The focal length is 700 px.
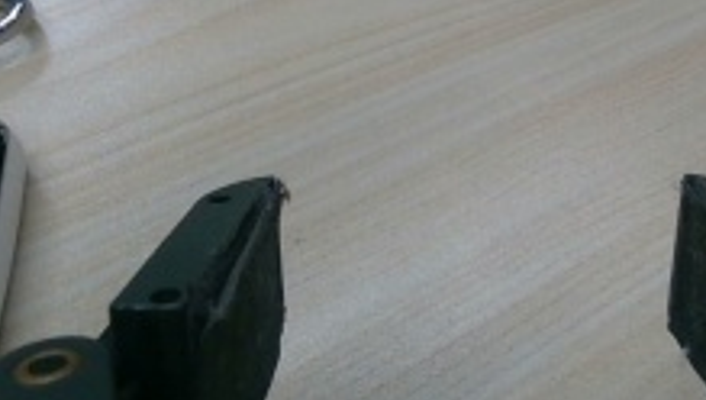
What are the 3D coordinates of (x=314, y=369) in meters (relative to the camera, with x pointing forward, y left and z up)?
(0.132, 0.007, -0.031)

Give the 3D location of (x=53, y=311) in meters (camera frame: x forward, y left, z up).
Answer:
(0.138, 0.056, -0.021)

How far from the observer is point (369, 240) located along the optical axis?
14.7cm

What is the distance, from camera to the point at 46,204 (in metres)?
0.15

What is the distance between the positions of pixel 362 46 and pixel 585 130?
2.33 inches

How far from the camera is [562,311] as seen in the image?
0.14m

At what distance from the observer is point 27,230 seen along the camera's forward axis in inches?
5.81

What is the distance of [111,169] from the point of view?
0.16 metres

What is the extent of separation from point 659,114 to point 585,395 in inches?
3.00

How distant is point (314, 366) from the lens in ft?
0.43

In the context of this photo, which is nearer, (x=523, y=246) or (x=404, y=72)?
(x=523, y=246)

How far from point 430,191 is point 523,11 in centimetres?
6.6

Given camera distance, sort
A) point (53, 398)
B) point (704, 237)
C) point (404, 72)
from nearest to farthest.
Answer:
point (53, 398)
point (704, 237)
point (404, 72)

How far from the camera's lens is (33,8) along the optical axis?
182 mm

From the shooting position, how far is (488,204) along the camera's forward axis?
15.2cm

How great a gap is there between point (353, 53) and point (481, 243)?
0.199 ft

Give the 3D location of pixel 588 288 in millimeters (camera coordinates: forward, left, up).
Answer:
(141, -49, -18)

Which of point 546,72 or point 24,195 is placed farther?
point 546,72

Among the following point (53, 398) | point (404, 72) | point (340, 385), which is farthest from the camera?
point (404, 72)

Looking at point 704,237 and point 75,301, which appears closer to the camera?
point 704,237

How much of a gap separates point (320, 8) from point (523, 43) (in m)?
0.05

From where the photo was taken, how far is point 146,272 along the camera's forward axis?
76mm

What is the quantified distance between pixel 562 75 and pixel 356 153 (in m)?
0.06
